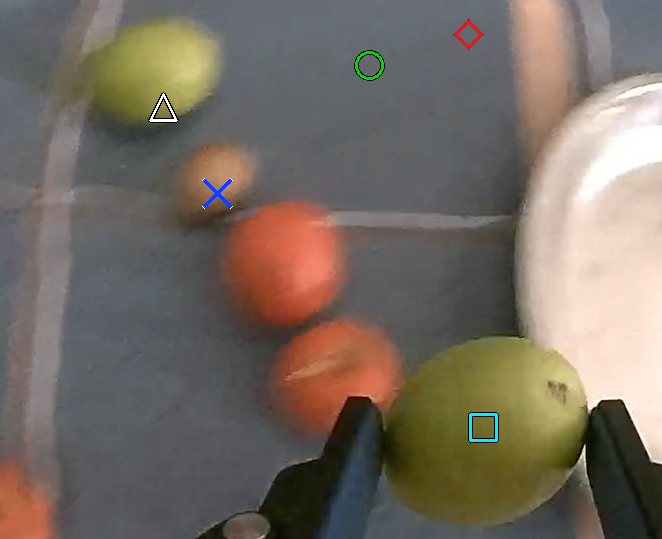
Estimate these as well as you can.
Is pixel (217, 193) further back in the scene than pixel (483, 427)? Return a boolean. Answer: True
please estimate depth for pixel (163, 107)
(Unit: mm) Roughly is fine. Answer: Approx. 211 mm.
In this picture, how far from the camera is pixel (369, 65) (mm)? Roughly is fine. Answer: Approx. 247 mm.
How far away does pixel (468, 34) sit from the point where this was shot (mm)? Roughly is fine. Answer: Approx. 259 mm.
